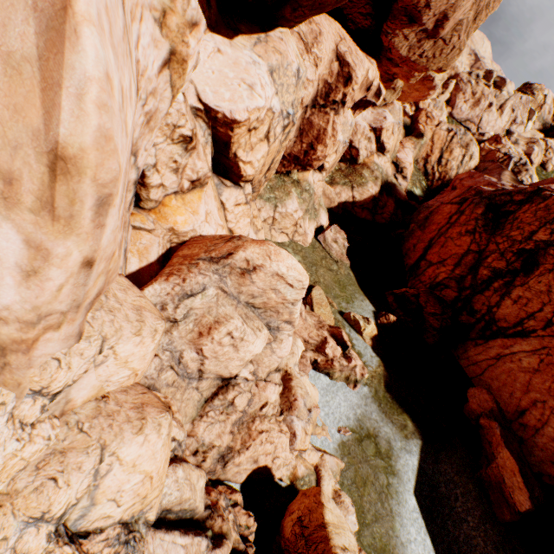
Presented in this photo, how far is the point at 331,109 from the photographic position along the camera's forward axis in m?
16.4

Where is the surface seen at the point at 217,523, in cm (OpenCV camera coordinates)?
(-116, 482, 543)

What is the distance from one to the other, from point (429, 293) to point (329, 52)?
16554 mm

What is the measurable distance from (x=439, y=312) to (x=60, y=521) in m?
21.6

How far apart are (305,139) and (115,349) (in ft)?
55.0

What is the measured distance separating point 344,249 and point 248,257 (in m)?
16.0

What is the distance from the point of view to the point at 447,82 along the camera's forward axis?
162 ft

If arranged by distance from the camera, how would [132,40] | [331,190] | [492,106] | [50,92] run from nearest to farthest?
[50,92], [132,40], [331,190], [492,106]

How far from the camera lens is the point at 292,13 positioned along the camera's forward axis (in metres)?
10.6

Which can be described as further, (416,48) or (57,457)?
(416,48)

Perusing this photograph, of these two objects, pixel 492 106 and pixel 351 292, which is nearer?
pixel 351 292

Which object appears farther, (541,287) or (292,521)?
(541,287)

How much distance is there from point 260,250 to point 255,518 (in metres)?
8.08

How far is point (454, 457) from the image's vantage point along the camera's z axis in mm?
13477

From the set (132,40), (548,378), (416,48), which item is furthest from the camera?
(416,48)

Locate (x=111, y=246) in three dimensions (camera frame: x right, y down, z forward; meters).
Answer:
(-1.92, -0.36, 3.21)

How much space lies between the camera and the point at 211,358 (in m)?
8.09

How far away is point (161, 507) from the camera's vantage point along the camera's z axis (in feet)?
15.4

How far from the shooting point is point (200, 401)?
858cm

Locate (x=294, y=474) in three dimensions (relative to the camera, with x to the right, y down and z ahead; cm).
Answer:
(63, 705, 988)

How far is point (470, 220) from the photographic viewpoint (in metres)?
21.7

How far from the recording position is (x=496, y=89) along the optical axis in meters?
50.1

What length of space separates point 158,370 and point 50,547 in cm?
419
